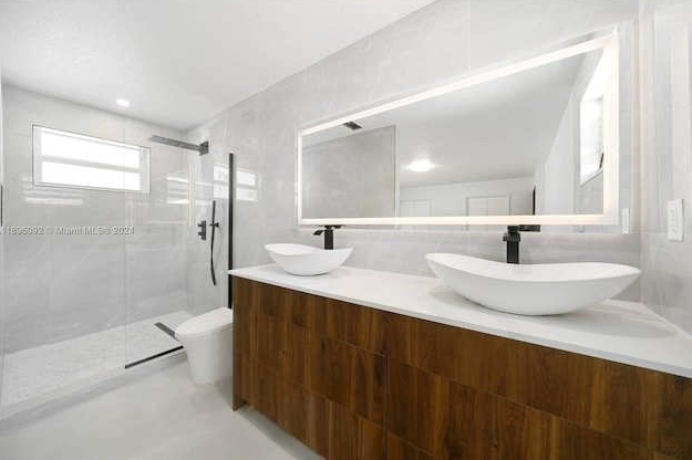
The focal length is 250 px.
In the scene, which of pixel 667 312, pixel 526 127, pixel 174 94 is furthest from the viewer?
pixel 174 94

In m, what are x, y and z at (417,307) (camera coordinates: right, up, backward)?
(0.26, -0.28, -0.88)

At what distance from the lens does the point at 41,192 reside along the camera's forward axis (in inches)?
91.1

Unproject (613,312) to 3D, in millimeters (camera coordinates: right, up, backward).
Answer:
(899, -276, -826)

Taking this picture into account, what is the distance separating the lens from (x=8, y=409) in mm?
1488

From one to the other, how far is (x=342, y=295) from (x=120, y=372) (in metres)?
2.06

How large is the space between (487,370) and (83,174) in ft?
12.0

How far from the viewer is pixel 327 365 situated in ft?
3.59

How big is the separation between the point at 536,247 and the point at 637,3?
97 centimetres

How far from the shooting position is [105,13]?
1.46 meters

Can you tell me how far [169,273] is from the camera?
2.67 metres

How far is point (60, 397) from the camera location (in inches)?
63.5

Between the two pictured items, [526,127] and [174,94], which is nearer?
[526,127]

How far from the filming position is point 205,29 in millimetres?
1582

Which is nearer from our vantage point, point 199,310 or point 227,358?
point 227,358

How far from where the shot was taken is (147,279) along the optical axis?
245 cm

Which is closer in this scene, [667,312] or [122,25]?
[667,312]

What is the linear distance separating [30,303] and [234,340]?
2.27 metres

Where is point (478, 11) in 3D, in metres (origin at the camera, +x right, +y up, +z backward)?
(0.66, 1.08, -1.23)

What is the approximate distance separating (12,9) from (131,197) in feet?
4.13

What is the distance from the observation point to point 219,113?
2764mm

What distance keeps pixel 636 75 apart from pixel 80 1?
2673mm

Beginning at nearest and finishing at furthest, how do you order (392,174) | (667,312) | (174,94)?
(667,312) < (392,174) < (174,94)
